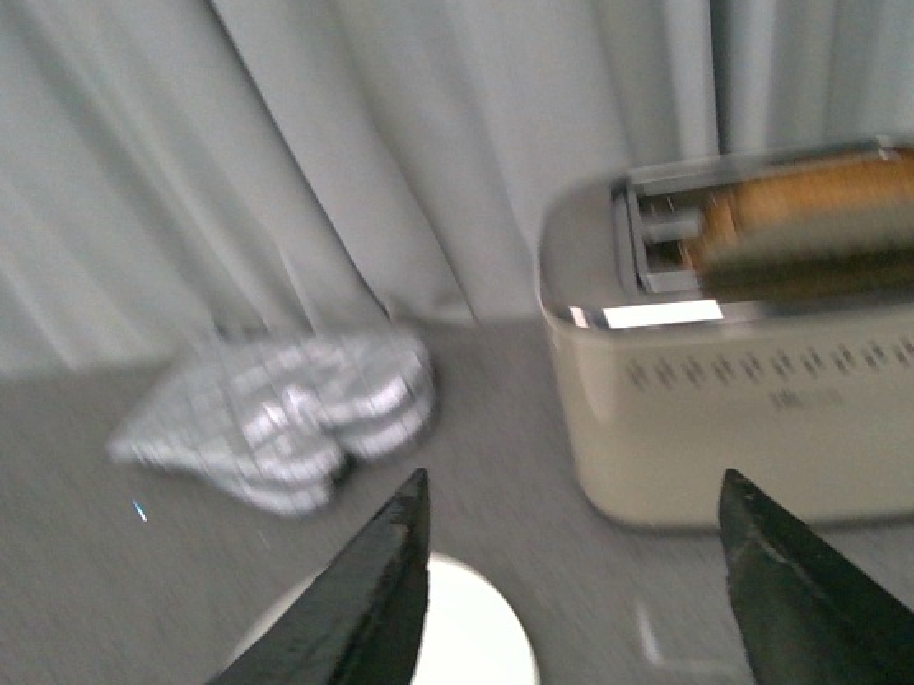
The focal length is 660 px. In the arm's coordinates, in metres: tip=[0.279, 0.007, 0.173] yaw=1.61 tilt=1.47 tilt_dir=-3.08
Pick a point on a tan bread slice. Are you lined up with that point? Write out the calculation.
Tan bread slice: at (837, 201)
Where the gripper would land if lowered straight down: below the picture
Gap right in the picture ≈ 0.108 m
Gap up in the picture ≈ 0.166 m
Picture right, in the arm's axes = (cos(yaw), sin(yaw)) = (cos(1.61), sin(1.61)) = (-0.039, 0.999)
Picture up, in the arm's axes = (-sin(yaw), cos(yaw)) = (-0.999, -0.039)
Move = gap right × picture right + gap up × picture up = 0.108 × (-0.039, 0.999) + 0.166 × (-0.999, -0.039) = (-0.170, 0.101) m
Target = tip + move = (0.279, 0.007) + (-0.170, 0.101) = (0.109, 0.108) m
Distance to move = √((-0.170)² + 0.101²) = 0.198 m
Lined up (within 0.02 m)? 0.198 ≥ 0.02, so no
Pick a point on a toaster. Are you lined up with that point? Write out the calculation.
Toaster: at (788, 405)
Where the gripper would land if lowered straight down: below the picture
Gap right in the picture ≈ 0.092 m
Gap up in the picture ≈ 0.170 m
Picture right, in the arm's axes = (cos(yaw), sin(yaw)) = (cos(1.61), sin(1.61)) = (-0.039, 0.999)
Picture up, in the arm's axes = (-sin(yaw), cos(yaw)) = (-0.999, -0.039)
Move = gap right × picture right + gap up × picture up = 0.092 × (-0.039, 0.999) + 0.170 × (-0.999, -0.039) = (-0.173, 0.085) m
Target = tip + move = (0.279, 0.007) + (-0.173, 0.085) = (0.106, 0.092) m
Distance to move = √((-0.173)² + 0.085²) = 0.193 m
Lined up (within 0.02 m)? 0.193 ≥ 0.02, so no
